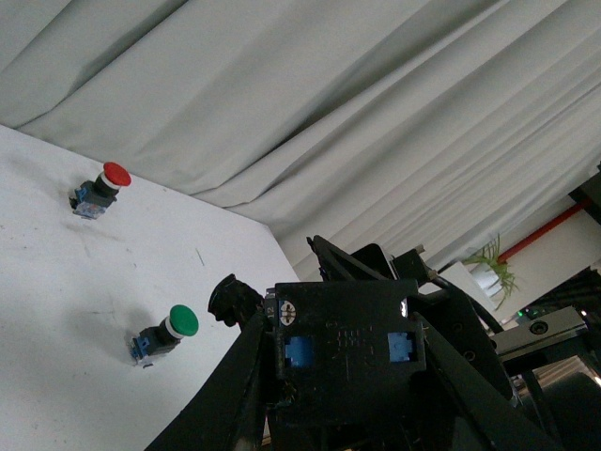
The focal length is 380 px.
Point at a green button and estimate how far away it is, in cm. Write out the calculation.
Location: (182, 318)
Opposite edges: (184, 305), (184, 334)
Size in the image = 334 - 305 = 29 px
True size ≈ 3.3 cm
Depth = focal length * true size / size in the image = 380 * 3.3 / 29 = 43.2 cm
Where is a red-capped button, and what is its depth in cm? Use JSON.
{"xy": [115, 173], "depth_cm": 47.4}
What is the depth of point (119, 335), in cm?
41.7
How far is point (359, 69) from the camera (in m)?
0.682
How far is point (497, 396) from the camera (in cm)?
6.9
